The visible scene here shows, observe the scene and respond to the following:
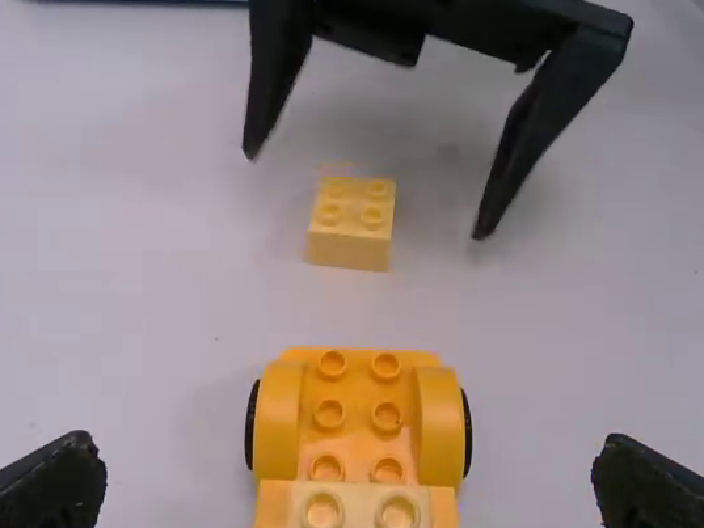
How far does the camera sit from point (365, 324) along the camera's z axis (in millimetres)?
193

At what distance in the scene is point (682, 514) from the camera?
0.071m

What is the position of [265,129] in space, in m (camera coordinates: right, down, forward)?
(-0.034, -0.053, 0.202)

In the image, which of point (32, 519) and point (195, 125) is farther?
point (195, 125)

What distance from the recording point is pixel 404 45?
9.02 inches

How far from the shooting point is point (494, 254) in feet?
0.718

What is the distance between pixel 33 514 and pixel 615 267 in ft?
0.709

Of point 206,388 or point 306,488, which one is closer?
point 306,488

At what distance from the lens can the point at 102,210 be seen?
0.752 ft

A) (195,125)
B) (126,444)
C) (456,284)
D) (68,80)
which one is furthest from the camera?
(68,80)

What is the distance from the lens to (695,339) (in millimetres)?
193

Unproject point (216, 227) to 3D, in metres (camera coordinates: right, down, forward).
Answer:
(-0.059, -0.016, 0.224)

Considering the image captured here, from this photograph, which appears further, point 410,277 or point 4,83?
point 4,83

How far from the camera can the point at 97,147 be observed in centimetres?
26.1

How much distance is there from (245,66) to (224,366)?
21.6 centimetres

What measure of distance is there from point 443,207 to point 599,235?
0.229 feet

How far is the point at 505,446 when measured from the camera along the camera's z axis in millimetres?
163

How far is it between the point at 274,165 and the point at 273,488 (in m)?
0.165

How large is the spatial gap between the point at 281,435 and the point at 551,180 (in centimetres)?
19.0

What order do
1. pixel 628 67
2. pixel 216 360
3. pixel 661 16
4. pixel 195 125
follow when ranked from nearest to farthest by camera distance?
pixel 216 360, pixel 195 125, pixel 628 67, pixel 661 16

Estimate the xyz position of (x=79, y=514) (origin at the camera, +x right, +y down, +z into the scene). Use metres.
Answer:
(-0.047, 0.043, 0.086)

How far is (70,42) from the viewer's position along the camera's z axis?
0.337 meters

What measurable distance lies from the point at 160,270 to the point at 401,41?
0.471 ft
